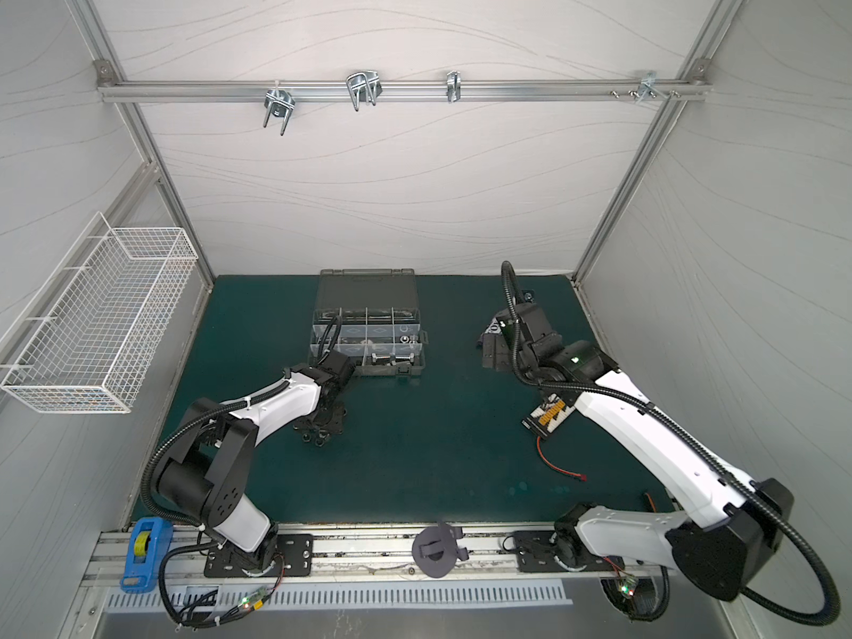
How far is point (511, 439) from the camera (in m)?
0.91
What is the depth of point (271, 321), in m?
1.09
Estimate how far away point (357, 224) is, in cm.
111.5
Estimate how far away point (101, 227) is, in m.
0.78
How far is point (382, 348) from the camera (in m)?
1.04
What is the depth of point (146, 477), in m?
0.43
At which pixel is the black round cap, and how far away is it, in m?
(435, 550), 0.740 m
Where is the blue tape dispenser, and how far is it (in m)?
(149, 541), 0.728 m
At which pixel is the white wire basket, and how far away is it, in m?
(88, 343), 0.695 m
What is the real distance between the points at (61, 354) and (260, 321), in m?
0.48
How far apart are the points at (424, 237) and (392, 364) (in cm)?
41.0
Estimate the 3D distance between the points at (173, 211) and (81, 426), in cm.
57.9
